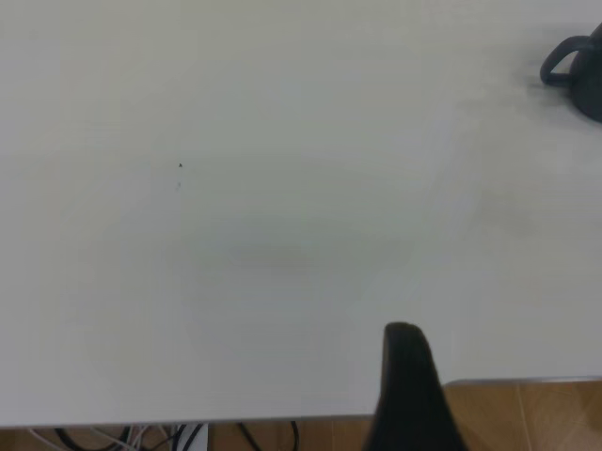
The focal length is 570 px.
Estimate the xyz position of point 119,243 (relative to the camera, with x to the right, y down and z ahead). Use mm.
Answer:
(-168, 10, 517)

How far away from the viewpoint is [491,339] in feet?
1.586

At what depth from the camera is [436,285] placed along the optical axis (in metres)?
0.504

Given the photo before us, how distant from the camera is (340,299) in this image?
19.55 inches

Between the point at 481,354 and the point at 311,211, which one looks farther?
the point at 311,211

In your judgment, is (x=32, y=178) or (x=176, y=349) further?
(x=32, y=178)

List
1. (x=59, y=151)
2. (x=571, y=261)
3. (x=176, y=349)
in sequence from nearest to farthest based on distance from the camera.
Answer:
(x=176, y=349)
(x=571, y=261)
(x=59, y=151)

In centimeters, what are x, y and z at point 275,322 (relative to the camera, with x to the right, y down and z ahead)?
(-2.7, 7.7, 48.7)

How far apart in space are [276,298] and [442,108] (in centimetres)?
26.2

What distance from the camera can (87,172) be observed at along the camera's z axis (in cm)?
55.0

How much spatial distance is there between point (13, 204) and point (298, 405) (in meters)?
0.318

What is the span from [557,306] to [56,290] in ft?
1.404

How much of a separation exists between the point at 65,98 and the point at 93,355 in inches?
10.70

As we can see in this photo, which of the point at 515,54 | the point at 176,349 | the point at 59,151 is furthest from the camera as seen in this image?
the point at 515,54

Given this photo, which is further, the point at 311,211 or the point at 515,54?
the point at 515,54

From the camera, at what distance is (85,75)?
0.600m

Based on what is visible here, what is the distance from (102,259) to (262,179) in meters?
0.162

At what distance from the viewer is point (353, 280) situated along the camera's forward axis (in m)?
0.505

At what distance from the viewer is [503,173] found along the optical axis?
0.555 m

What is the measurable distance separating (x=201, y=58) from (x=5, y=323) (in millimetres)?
322

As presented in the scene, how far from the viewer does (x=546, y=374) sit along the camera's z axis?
471mm

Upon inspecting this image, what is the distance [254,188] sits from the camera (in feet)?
1.785

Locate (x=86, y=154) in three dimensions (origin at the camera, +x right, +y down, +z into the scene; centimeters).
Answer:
(-21.3, -7.5, 55.8)
